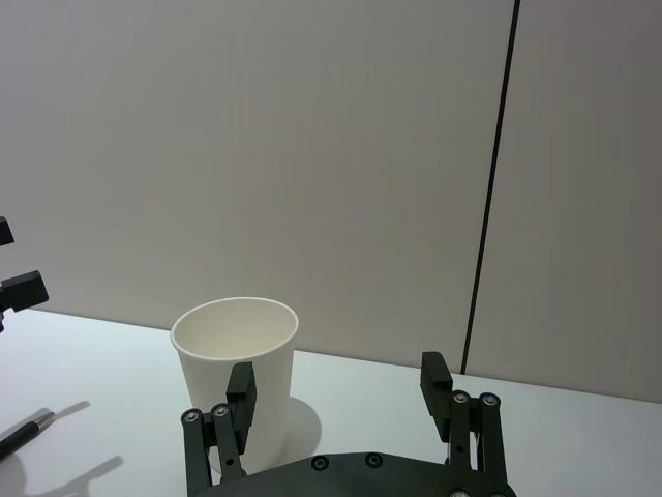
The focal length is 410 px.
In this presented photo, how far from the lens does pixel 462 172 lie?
342 millimetres

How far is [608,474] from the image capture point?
0.990 ft

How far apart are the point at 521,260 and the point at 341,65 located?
22.7cm

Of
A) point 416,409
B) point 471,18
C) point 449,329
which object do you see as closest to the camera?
point 471,18

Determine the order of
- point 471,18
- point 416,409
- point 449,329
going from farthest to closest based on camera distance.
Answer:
point 449,329 → point 416,409 → point 471,18

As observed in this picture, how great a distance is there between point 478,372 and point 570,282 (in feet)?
0.410

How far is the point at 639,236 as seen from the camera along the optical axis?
0.324 metres

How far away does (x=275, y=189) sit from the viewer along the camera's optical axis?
0.390 meters

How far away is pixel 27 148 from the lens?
1.448ft

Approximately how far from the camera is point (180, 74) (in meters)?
0.372

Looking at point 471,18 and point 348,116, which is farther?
point 348,116

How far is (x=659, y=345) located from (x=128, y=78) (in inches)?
21.27

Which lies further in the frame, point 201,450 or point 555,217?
point 555,217

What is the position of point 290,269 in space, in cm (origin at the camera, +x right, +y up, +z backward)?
(-3.9, -2.1, -41.9)

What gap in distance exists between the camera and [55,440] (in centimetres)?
32.8

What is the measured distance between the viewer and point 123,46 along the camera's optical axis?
375 mm

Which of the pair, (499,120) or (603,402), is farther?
(603,402)

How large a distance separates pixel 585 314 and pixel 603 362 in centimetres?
5.4

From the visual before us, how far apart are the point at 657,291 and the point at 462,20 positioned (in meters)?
0.272

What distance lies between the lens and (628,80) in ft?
0.948

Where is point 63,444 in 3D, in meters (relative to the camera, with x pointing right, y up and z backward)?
(-0.213, -0.158, -0.325)

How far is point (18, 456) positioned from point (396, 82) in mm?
419

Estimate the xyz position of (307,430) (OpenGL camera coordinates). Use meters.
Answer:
(-0.018, -0.153, -0.344)
